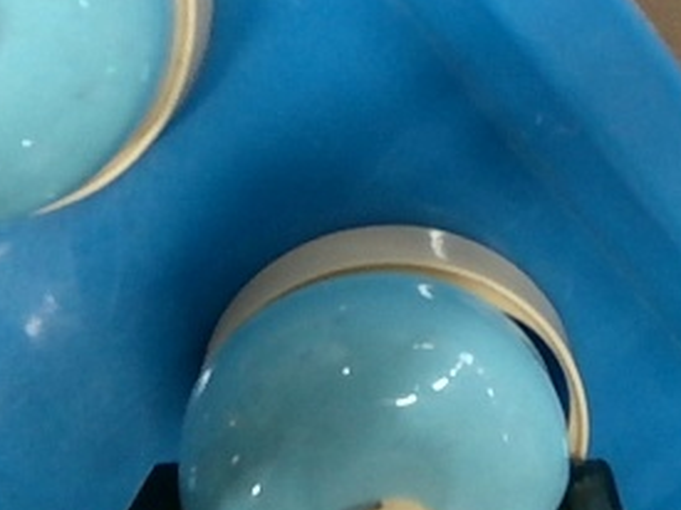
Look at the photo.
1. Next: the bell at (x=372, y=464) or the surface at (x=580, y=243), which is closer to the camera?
bell at (x=372, y=464)
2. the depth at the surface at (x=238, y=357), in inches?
5.4
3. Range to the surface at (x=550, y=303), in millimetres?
156
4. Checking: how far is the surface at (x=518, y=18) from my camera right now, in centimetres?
11.3
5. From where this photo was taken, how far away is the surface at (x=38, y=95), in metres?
0.112
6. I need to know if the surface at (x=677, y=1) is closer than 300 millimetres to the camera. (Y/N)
Y
